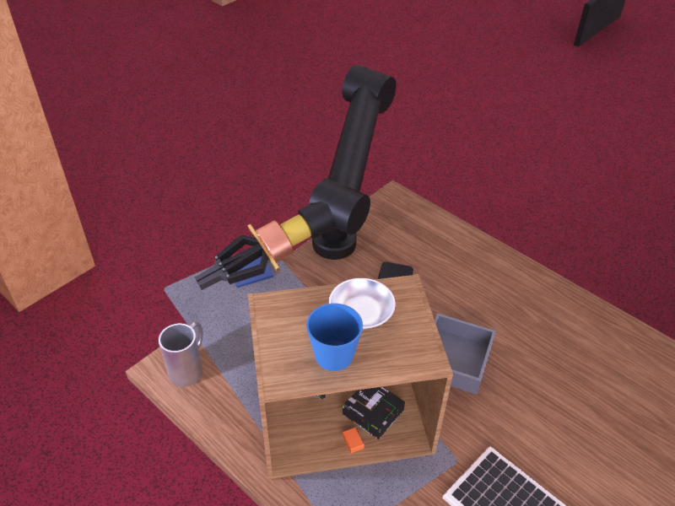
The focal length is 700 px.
3D dist the spot at pixel 348,425 to the tray at 465,351: 1 foot
3D dist the spot at pixel 634,288 to the cup at 334,332: 6 feet
3D dist the spot at pixel 390,416 to the spot at pixel 33,137: 5 feet
